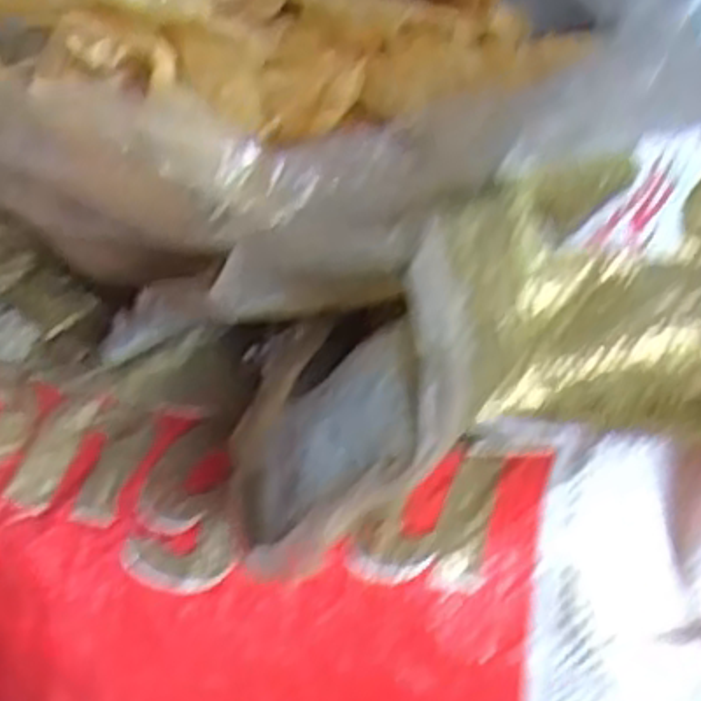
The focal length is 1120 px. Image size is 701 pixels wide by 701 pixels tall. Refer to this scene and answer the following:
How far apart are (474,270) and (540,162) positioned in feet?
0.12

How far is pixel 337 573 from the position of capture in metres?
0.27

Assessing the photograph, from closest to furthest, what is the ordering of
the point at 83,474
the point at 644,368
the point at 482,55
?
the point at 644,368
the point at 83,474
the point at 482,55

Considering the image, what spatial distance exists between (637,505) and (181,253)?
0.417 feet

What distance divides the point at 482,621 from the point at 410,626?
0.056 feet

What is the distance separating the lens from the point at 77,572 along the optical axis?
0.965ft

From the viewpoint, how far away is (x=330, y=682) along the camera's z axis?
274 millimetres

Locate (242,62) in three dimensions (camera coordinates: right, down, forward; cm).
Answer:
(-3.0, -7.9, 30.8)

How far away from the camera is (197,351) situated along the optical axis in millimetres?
337

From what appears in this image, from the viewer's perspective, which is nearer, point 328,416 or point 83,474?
point 328,416

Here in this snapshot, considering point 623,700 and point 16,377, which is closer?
point 623,700

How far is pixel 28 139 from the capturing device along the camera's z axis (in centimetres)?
27.0

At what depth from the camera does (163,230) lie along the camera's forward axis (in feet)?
0.90

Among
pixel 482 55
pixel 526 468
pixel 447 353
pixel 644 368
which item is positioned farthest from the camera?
pixel 482 55

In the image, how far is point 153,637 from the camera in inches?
11.22

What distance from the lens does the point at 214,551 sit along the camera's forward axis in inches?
11.19

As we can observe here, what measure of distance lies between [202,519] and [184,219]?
79 mm

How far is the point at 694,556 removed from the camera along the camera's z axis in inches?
10.81

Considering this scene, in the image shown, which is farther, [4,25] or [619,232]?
[4,25]

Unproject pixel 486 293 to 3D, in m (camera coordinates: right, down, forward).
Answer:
(0.025, -0.010, 0.207)

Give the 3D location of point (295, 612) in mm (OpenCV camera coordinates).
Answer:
(-14, 65, 275)

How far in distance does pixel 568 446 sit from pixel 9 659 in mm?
172

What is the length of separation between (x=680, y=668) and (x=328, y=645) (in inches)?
3.26
